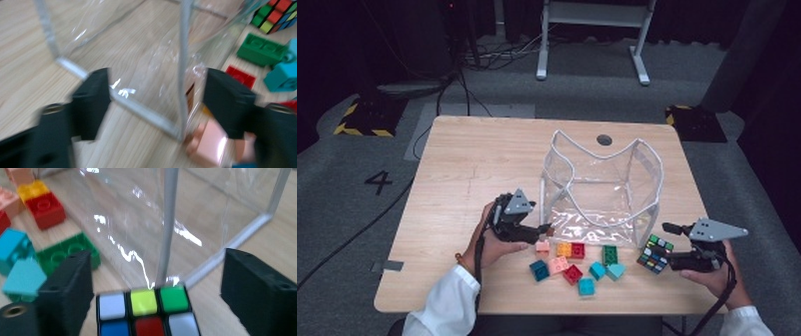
Operator: From the camera's point of view, is the spot at pixel (118, 188) or the spot at pixel (214, 239) farther away?
(A) the spot at pixel (214, 239)
(B) the spot at pixel (118, 188)
Robot: (B) the spot at pixel (118, 188)
Operator: Can you tell me which is farther away, the spot at pixel (284, 303) or the spot at pixel (41, 240)?
(A) the spot at pixel (284, 303)
(B) the spot at pixel (41, 240)
Robot: (B) the spot at pixel (41, 240)
Operator: From the camera, how far is the spot at pixel (26, 311)?
(A) 2.8cm
(B) 6.0cm
Robot: (B) 6.0cm
Operator: Estimate the distance between the camera and the spot at pixel (99, 233).
(A) 23.7cm
(B) 12.0cm
Robot: (A) 23.7cm
Operator: Taking depth into account, what's the distance between the spot at pixel (139, 260) and the spot at pixel (118, 188)?
(A) 8.0cm
(B) 12.1cm
Robot: (B) 12.1cm
Operator: How far apart, point to point, are the spot at pixel (214, 239) and the spot at pixel (99, 233)?
(A) 23.2cm
(B) 12.8cm
(C) 7.0cm
(D) 3.9cm
Robot: (B) 12.8cm
